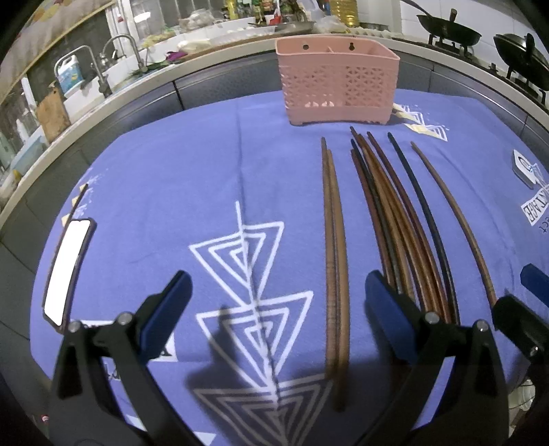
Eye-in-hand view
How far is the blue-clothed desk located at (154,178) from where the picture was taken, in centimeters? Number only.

23

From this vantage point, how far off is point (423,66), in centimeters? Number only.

44

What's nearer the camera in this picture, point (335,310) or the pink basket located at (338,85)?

point (335,310)

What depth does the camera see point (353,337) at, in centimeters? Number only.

11

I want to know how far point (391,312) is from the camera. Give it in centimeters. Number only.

8

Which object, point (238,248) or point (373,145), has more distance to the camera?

point (373,145)

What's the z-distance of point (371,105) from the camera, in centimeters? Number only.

23

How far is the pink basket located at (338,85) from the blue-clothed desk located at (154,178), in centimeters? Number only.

25

